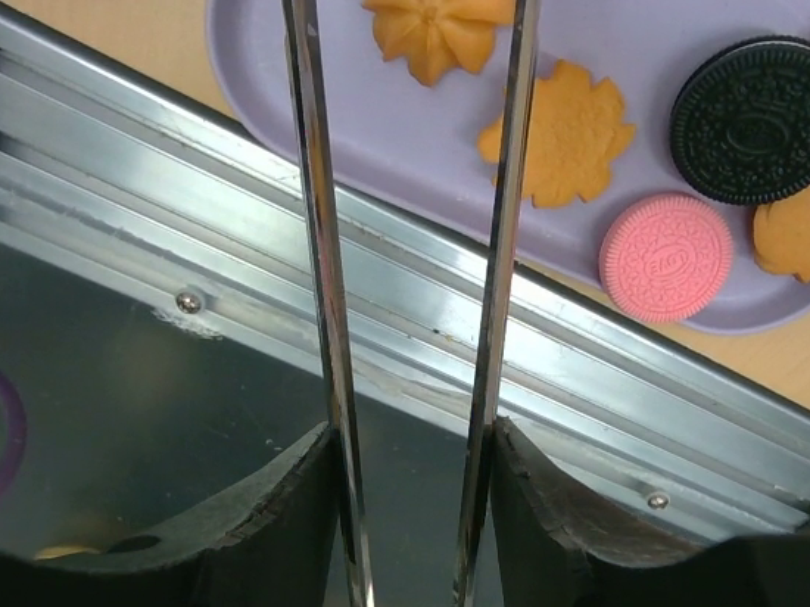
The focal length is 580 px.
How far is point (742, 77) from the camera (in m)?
0.155
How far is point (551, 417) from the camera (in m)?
0.268
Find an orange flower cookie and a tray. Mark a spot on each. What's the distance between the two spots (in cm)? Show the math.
Orange flower cookie: pixel (578, 133), depth ~ 17.2 cm
Tray: pixel (405, 136), depth ~ 19.0 cm
Gap across the image ~ 5.2 cm
Depth gap = 19.0 - 17.2 = 1.8 cm
Total distance = sqrt(gap across the image**2 + depth gap**2) = sqrt(5.2**2 + 1.8**2) = 5.5 cm
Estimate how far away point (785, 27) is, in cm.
16.1
